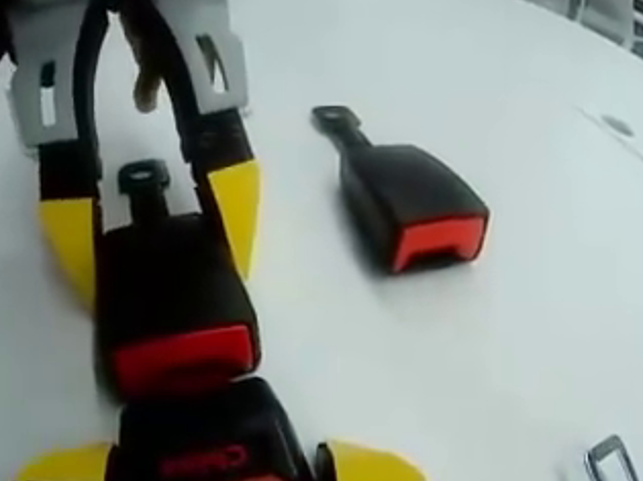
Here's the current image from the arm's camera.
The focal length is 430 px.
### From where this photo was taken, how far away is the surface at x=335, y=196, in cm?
Roughly 22.9 centimetres from the viewpoint.

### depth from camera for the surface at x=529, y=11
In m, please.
Its depth is about 0.747 metres.

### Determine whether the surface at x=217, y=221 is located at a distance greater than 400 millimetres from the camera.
Nope

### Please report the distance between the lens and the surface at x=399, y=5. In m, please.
It's roughly 0.609 metres from the lens.

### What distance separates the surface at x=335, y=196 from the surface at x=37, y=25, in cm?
I'd say 16.5 centimetres.

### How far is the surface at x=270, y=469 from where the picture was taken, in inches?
I'd say 3.9 inches.

